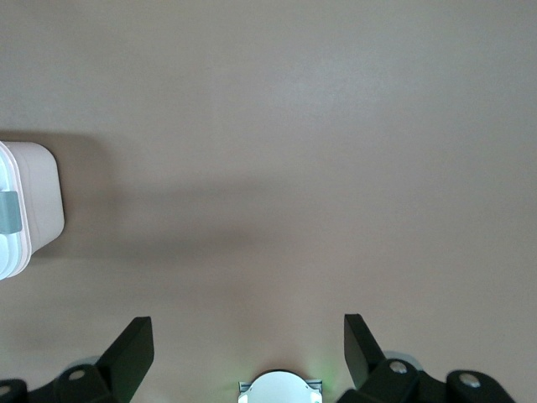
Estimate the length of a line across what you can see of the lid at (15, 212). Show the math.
Actual size ~ 18.3 cm
Edges: (15, 160), (15, 274)
Apparent size = 274 - 160 = 114 px
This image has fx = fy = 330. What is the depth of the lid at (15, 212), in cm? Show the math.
Depth = focal length * actual size / apparent size = 330 * 18.3 / 114 = 53.0 cm
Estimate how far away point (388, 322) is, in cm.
68.7
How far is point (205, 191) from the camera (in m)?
0.633
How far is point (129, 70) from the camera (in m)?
0.584
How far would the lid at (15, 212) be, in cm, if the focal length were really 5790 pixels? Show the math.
Depth = focal length * actual size / apparent size = 5790 * 18.3 / 114 = 929.4 cm
